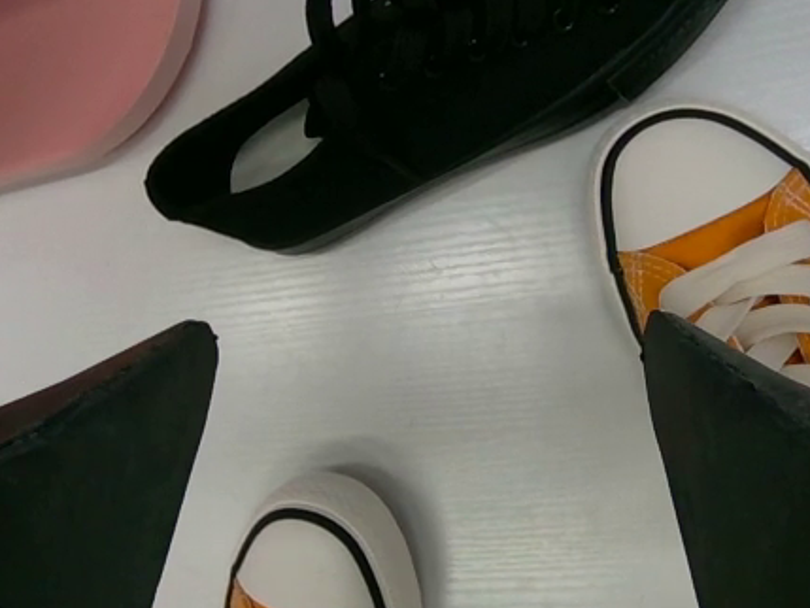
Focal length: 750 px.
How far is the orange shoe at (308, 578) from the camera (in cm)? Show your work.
True size: about 7.3 cm
Edges: (233, 578), (416, 578)
Size in the image = 416 - 233 = 183 px
Depth = focal length * true size / size in the image = 750 * 7.3 / 183 = 29.9 cm
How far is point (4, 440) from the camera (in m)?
0.086
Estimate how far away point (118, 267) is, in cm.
36.8
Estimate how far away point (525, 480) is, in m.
0.303
